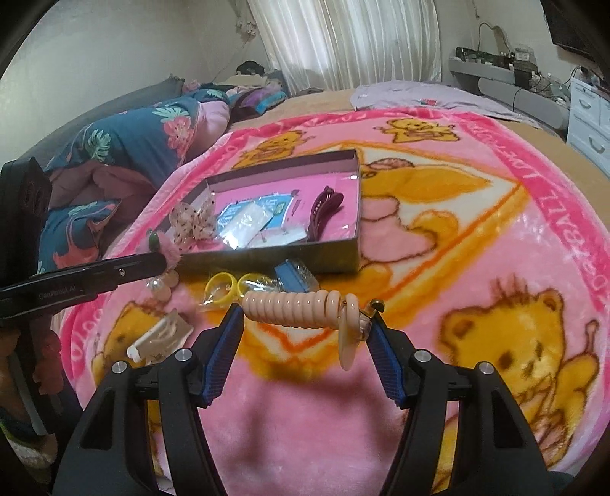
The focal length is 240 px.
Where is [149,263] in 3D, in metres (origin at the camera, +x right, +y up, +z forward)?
(-0.114, -0.009, 0.147)

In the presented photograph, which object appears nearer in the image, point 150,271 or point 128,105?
point 150,271

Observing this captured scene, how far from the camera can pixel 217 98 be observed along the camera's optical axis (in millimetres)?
971

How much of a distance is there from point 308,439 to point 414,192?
30.1cm

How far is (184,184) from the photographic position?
55.8 cm

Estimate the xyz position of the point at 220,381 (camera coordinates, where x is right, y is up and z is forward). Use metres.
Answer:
(-0.031, -0.048, 0.073)

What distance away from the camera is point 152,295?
0.846ft

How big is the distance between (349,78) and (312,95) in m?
1.222

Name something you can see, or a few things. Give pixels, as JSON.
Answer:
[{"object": "coiled hair tie", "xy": [293, 309]}]

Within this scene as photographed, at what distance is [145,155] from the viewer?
47.8cm

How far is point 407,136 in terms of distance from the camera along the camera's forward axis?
44.1 cm

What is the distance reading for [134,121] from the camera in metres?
0.445

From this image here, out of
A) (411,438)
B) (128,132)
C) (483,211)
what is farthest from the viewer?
(128,132)

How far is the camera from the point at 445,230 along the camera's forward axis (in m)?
0.220

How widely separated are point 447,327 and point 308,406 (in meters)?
0.117

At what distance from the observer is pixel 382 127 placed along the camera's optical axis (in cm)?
51.0

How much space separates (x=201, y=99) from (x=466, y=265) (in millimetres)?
1233

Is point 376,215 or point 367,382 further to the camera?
point 376,215
